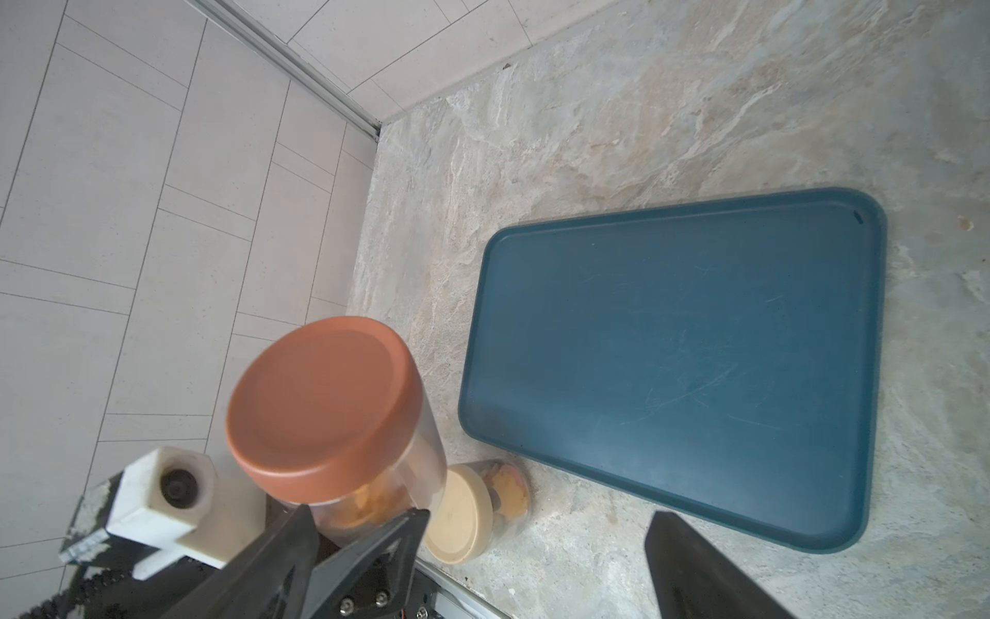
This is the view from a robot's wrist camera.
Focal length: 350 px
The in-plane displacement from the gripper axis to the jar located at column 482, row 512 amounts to 0.001 m right and 0.203 m down.
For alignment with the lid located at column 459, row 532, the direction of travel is left.
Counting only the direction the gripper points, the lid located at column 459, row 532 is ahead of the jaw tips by 0.153 m.
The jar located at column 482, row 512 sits 0.258 m from the gripper's fingertips.
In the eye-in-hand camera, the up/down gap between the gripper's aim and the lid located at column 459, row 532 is 0.222 m down.
